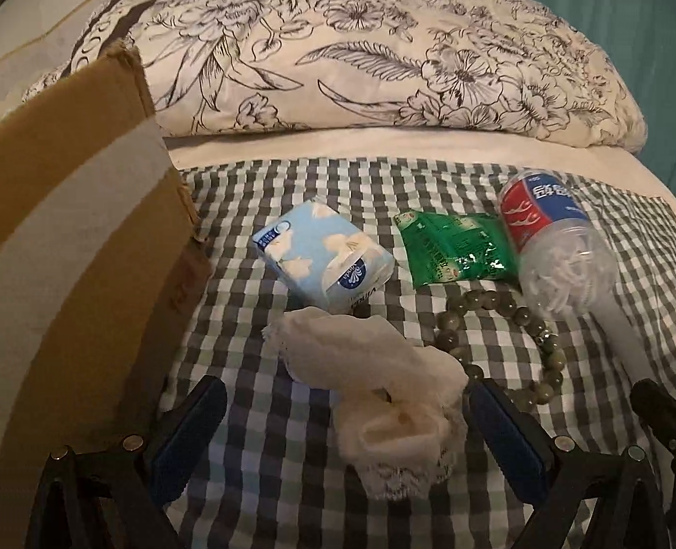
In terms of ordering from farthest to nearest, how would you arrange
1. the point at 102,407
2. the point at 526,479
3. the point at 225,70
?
1. the point at 225,70
2. the point at 102,407
3. the point at 526,479

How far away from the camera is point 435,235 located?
7.22 inches

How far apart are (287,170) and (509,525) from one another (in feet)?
0.985

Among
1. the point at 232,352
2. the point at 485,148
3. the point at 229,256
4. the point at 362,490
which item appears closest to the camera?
the point at 362,490

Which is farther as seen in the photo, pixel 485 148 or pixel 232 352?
pixel 485 148

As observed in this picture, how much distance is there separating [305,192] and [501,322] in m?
0.172

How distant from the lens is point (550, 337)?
14.4 centimetres

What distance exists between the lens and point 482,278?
6.88 inches

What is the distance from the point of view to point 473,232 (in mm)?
178

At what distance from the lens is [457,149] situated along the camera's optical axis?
291 mm

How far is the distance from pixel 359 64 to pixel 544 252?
0.263 metres

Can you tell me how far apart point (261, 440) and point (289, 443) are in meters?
0.013

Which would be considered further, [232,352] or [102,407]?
[232,352]

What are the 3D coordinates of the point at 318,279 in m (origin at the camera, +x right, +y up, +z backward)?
(-0.010, -0.002, -0.156)

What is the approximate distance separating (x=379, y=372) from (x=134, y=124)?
14.1 cm

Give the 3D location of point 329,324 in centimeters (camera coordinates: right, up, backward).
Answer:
(-0.3, -1.9, -11.2)

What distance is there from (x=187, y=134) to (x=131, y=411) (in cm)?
33.6

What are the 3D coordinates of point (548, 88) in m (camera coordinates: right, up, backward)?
(0.274, 0.255, -0.270)

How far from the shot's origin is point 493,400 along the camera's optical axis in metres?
0.087

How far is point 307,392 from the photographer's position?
0.452 feet

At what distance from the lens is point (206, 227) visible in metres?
0.222

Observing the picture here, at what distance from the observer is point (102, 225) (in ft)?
0.280

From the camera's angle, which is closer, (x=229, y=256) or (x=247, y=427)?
(x=247, y=427)
